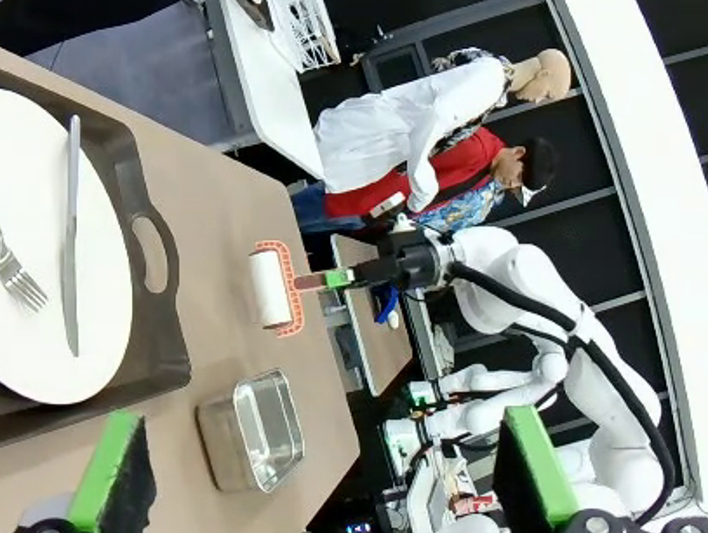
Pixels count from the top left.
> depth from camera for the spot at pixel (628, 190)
171.9 in
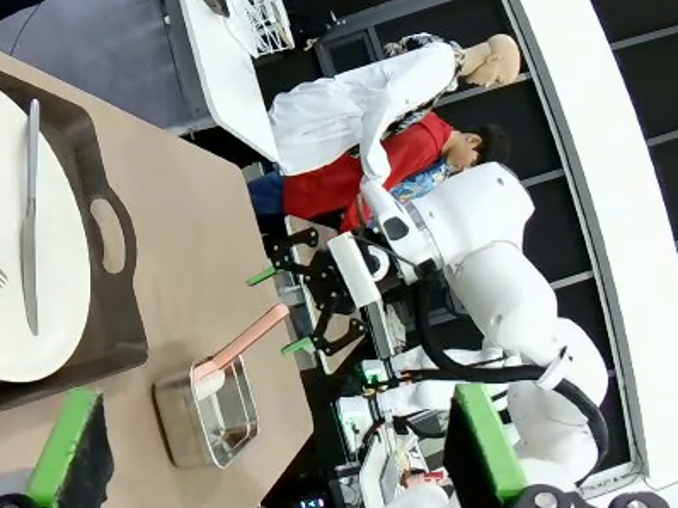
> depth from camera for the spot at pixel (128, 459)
22.3 in
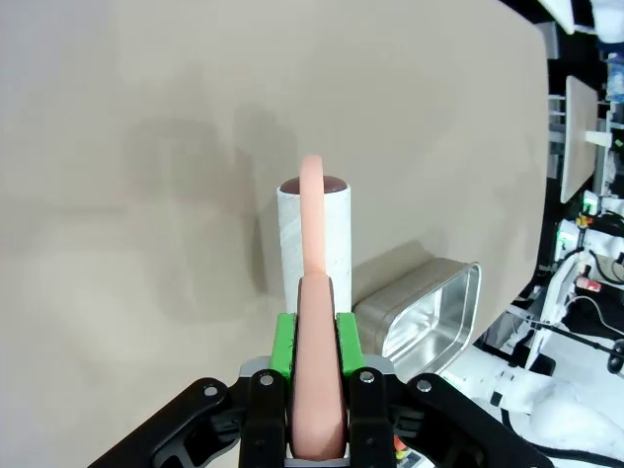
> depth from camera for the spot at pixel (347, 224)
7.9 in
